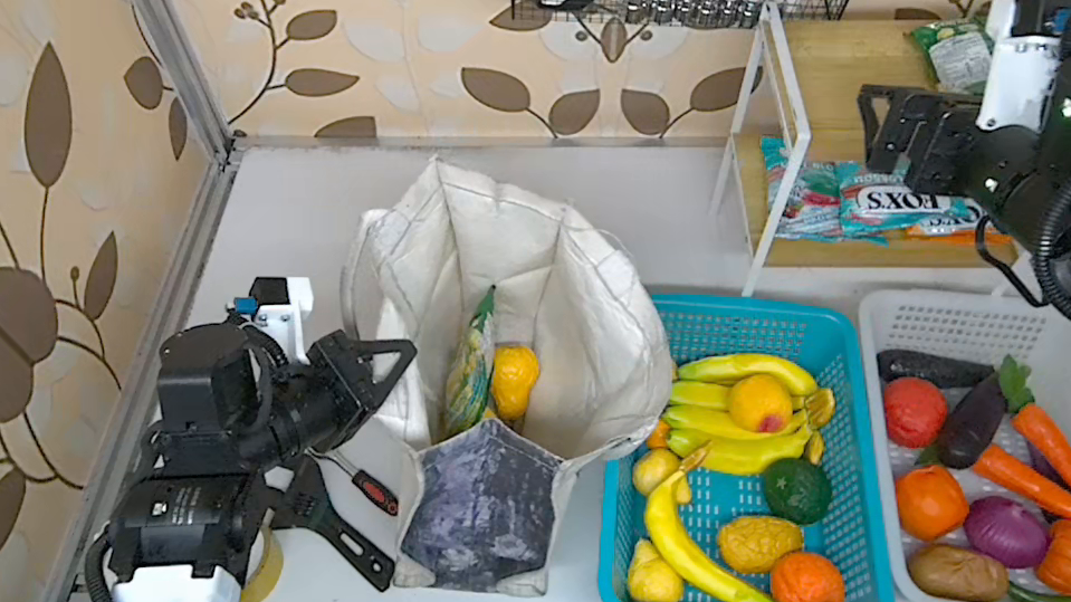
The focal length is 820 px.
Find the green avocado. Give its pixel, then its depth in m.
(797, 489), 0.831 m
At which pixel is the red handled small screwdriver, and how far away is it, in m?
(364, 483), 0.892 m
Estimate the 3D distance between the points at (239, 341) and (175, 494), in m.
0.10
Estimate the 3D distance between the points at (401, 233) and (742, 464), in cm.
43.8
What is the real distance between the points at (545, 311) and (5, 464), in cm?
57.9
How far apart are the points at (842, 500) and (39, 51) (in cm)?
95.2
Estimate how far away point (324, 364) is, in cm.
63.8
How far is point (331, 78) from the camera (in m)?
1.18
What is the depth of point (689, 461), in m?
0.82
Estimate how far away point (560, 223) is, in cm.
81.8
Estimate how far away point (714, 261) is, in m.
1.10
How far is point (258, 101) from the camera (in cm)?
121.7
